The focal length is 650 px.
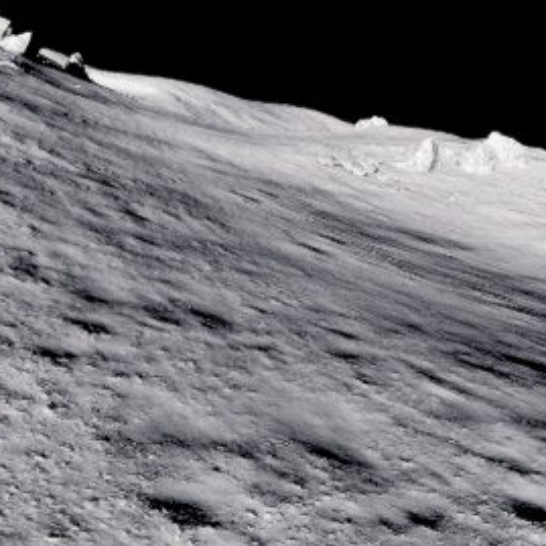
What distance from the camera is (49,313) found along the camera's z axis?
32.2 feet

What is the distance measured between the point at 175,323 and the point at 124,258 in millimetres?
3064

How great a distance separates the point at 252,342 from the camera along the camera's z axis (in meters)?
10.3

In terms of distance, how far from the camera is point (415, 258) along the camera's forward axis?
22.1 meters

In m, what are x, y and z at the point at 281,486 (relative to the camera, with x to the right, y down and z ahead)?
(0.15, 2.03, 6.71)

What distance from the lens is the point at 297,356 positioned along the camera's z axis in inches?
396

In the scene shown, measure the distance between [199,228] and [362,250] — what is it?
19.4 ft

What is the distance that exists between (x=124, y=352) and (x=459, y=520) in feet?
15.4

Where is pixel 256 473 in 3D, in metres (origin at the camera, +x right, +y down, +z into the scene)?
(-0.09, 1.94, 6.85)

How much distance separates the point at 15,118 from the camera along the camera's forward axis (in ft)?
87.6

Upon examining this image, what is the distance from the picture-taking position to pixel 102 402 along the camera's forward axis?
7.70 metres

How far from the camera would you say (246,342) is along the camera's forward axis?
33.5 feet

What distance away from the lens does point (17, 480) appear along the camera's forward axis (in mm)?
6205

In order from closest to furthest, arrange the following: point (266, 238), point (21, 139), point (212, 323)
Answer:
point (212, 323) → point (266, 238) → point (21, 139)

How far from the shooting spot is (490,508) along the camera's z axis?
6.91 metres

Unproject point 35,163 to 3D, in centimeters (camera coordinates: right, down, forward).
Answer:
(-654, -324, 1989)

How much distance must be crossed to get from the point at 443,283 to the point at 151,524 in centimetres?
1414

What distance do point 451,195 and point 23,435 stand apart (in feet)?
117

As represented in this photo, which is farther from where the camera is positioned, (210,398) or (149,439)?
(210,398)

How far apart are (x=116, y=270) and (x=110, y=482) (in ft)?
20.6

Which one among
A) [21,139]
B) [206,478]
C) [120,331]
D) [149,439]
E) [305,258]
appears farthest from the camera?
[21,139]

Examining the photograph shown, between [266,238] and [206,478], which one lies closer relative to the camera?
[206,478]

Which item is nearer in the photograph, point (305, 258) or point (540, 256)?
point (305, 258)
